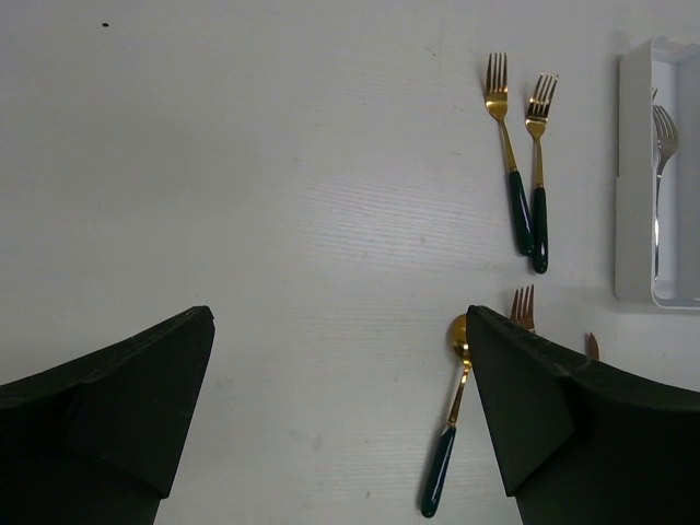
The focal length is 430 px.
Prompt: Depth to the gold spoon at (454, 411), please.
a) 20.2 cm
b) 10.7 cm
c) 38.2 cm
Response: c

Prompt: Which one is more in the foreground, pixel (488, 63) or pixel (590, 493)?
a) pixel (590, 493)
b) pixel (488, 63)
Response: a

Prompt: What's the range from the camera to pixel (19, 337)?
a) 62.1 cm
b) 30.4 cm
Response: b

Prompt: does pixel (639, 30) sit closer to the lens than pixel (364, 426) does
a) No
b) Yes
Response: a

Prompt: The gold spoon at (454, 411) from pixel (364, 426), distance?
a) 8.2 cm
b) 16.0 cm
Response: a

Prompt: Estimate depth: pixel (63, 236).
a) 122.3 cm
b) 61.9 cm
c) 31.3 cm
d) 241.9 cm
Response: c

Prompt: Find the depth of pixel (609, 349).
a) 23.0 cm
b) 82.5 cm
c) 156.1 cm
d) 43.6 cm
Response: d

